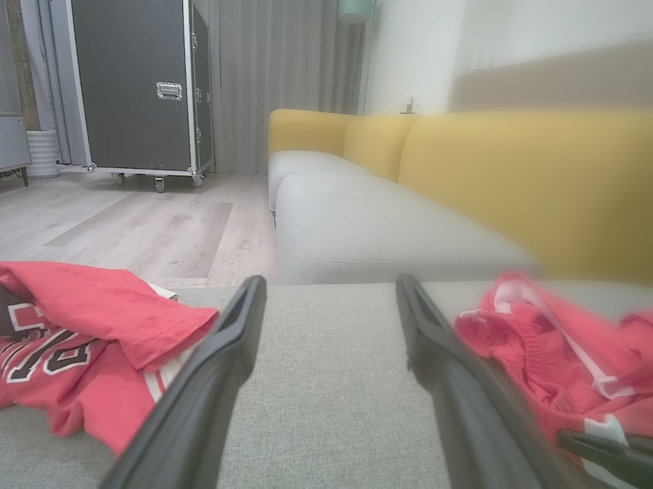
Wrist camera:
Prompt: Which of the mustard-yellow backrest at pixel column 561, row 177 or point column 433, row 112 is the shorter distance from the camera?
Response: mustard-yellow backrest at pixel column 561, row 177

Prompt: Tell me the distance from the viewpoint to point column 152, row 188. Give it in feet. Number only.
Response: 8.2

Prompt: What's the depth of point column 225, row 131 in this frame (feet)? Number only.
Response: 10.9

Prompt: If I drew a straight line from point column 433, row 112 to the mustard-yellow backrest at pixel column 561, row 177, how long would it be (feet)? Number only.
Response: 4.4

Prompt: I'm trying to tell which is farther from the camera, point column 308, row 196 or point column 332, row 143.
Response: point column 332, row 143

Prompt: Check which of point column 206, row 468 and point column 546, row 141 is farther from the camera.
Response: point column 546, row 141

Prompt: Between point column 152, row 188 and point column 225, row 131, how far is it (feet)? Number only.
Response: 3.7

